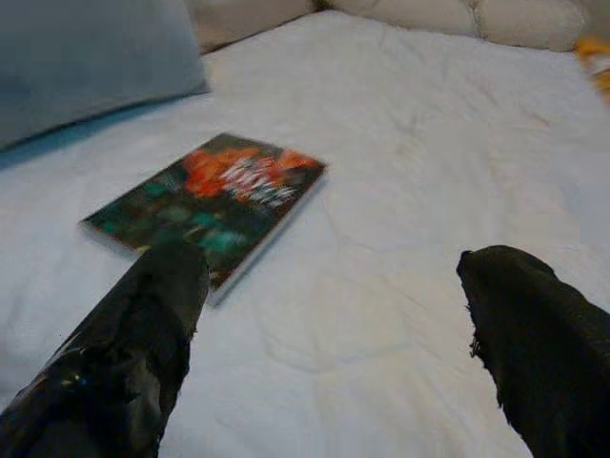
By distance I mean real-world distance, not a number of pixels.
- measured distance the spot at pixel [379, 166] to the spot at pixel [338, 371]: 27.6 cm.
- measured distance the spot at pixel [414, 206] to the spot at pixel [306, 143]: 16.4 cm.
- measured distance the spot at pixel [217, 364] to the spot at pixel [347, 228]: 17.7 cm.
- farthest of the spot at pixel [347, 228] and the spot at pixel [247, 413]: The spot at pixel [347, 228].
